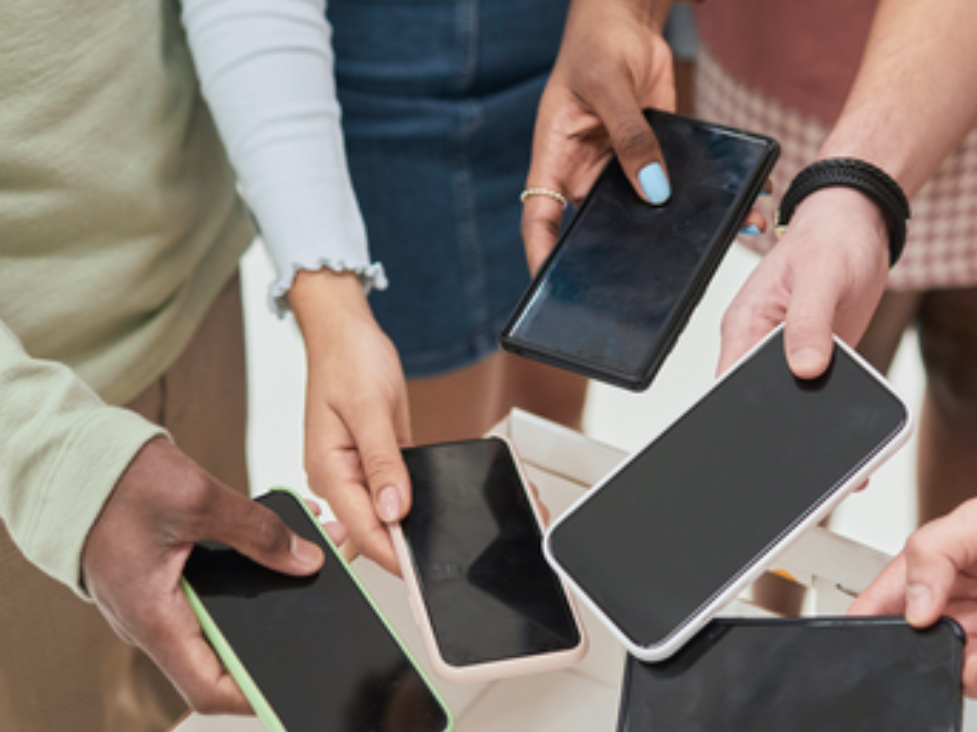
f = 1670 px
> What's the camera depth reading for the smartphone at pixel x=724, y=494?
65.1 centimetres
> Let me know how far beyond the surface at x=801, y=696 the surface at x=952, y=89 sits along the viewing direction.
16.9 centimetres
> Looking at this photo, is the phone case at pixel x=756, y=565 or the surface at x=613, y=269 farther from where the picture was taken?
The surface at x=613, y=269
